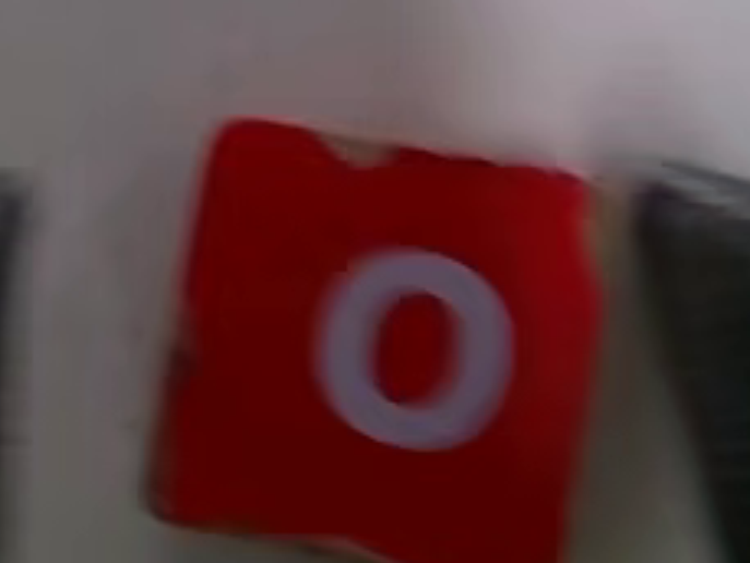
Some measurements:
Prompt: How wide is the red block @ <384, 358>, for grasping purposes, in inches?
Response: 1.2

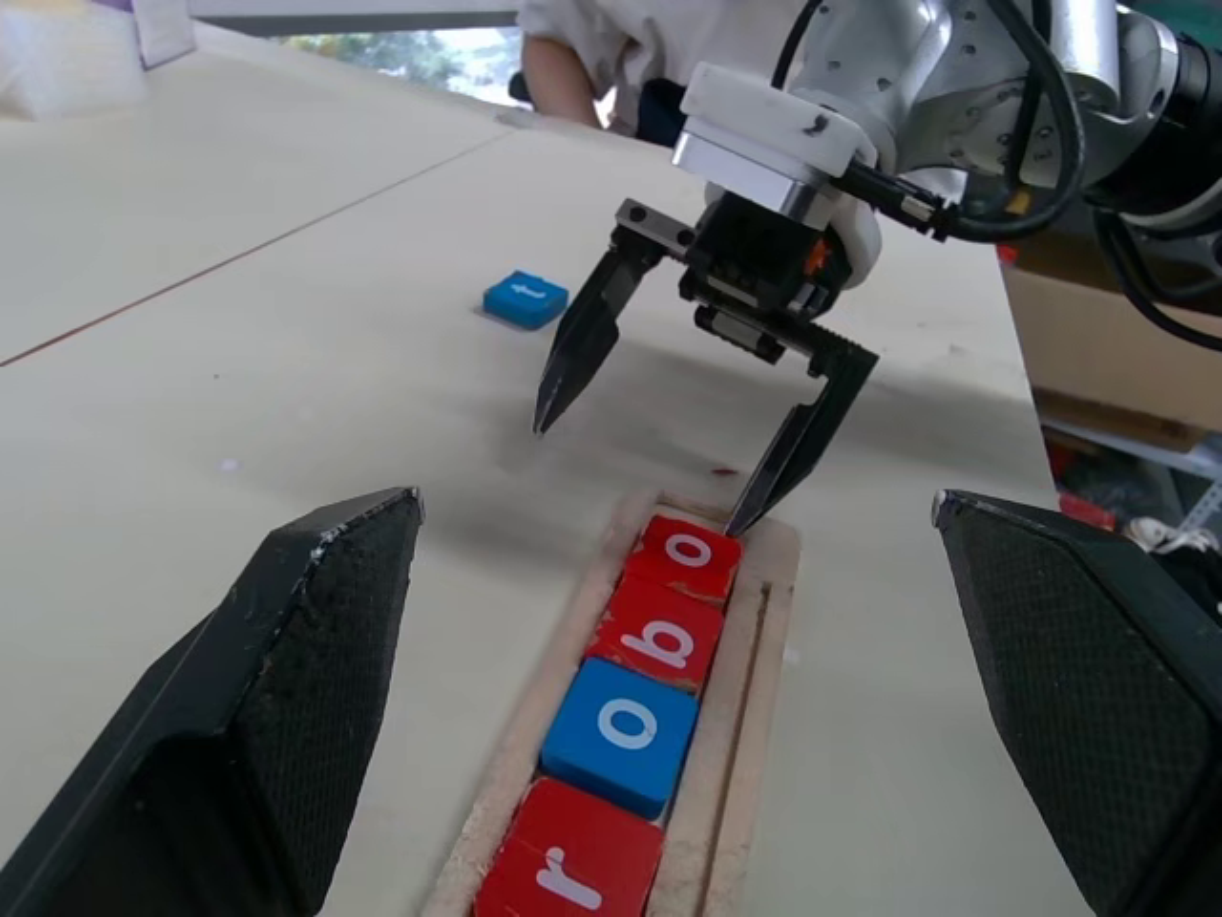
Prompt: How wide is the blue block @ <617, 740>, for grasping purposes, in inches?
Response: 1.3

